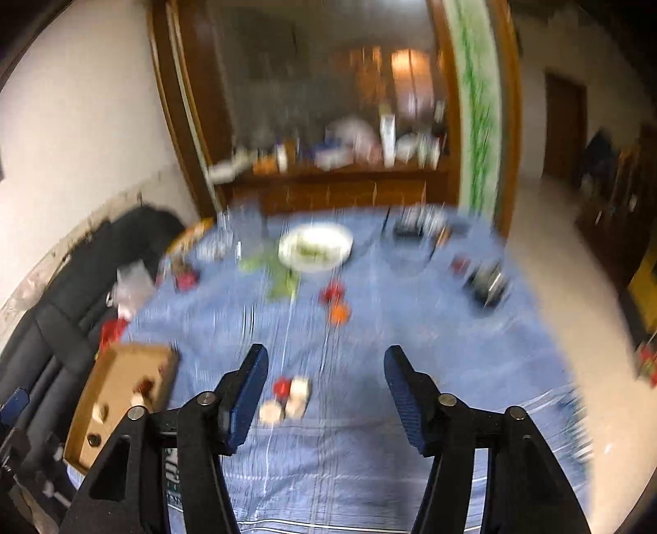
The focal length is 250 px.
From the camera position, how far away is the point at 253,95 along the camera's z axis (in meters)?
1.005

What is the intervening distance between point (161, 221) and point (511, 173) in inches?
68.90

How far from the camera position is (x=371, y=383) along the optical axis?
0.328 metres

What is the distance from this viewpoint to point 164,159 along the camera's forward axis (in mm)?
1334

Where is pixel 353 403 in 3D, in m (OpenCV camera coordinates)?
(0.039, 0.161, 0.308)

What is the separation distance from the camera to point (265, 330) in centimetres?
43.3

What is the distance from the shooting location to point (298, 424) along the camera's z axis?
296 mm

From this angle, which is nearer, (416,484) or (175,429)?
(175,429)

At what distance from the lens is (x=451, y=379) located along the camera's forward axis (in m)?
0.306

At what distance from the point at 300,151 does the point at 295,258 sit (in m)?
0.825

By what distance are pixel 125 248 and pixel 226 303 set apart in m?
1.011

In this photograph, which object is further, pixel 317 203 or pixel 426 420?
pixel 317 203

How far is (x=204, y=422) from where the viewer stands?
0.065m

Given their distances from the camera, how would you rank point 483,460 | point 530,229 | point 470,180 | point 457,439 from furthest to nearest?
point 530,229 → point 470,180 → point 483,460 → point 457,439

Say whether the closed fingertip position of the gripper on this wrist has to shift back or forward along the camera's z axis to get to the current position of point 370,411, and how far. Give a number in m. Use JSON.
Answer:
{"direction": "forward", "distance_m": 0.166}

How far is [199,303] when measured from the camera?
0.515 m

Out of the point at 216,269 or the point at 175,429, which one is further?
the point at 216,269

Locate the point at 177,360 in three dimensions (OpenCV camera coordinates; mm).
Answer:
(-267, 140, 386)

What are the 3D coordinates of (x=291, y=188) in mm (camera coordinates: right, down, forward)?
(-148, -429, 1084)

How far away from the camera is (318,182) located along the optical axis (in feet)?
3.345

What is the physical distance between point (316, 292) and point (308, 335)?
10.3 centimetres

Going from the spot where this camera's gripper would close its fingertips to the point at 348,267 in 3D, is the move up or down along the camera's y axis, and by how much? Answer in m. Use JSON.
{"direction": "up", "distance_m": 0.071}

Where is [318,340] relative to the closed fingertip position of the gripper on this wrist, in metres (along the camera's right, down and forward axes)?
(-0.011, 0.056, 0.272)

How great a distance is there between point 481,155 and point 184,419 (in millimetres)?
1208

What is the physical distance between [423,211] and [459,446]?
699 millimetres

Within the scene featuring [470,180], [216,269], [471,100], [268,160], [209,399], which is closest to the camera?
[209,399]

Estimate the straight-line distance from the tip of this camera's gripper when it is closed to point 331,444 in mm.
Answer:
215
